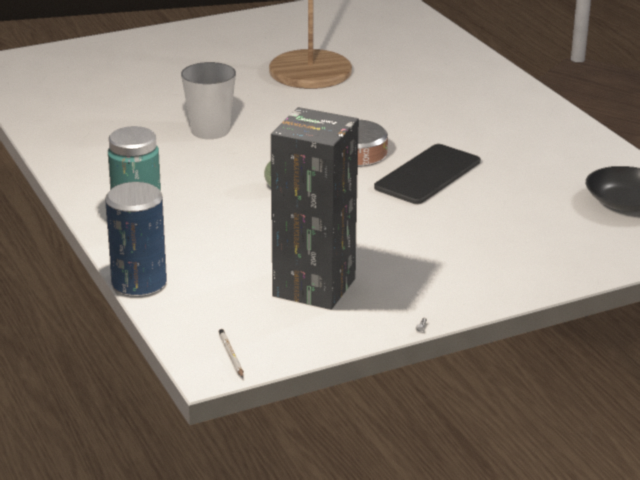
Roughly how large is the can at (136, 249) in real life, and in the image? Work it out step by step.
Physical size ≈ 13.4 cm
Edge pixels: (132, 182), (140, 296)
Apparent size = √((140 − 132)² + (296 − 182)²) = 114 px
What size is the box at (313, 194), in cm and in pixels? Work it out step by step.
Physical size ≈ 22.6 cm
Edge pixels: (311, 304), (315, 110)
Apparent size = √((315 − 311)² + (304 − 110)²) = 194 px
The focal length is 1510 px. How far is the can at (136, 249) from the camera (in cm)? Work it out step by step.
Depth = focal length × physical size / apparent size = 1510 × 13.4 / 114 = 177.5 cm
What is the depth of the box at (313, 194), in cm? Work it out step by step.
Depth = focal length × physical size / apparent size = 1510 × 22.6 / 194 = 175.9 cm
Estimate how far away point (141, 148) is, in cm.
184.0
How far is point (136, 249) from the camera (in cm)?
174.3
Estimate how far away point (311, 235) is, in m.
1.718
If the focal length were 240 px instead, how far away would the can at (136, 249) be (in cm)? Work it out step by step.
Depth = focal length × physical size / apparent size = 240 × 13.4 / 114 = 28.2 cm
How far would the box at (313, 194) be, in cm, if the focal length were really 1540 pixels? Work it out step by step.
Depth = focal length × physical size / apparent size = 1540 × 22.6 / 194 = 179.4 cm
